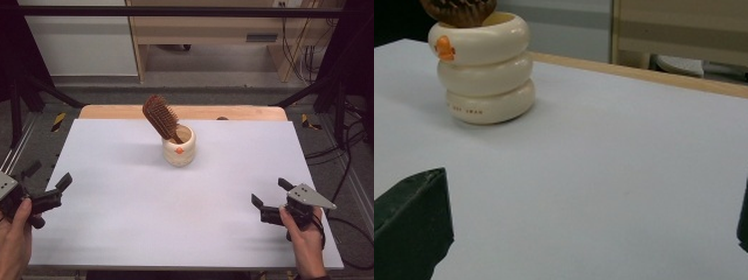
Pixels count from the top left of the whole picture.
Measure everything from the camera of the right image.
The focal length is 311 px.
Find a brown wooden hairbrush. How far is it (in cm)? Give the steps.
Pixel: (457, 4)
Edges: (424, 8), (494, 8)
Size in the image = 494 - 424 = 70 px
Real size ≈ 6.9 cm
Distance from the camera = focal length × real size / size in the image = 311 × 6.9 / 70 = 30.7 cm
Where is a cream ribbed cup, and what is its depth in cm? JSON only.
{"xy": [481, 67], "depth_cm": 30.2}
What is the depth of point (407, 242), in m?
0.070
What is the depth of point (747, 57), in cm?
124.7
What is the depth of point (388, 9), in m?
0.928
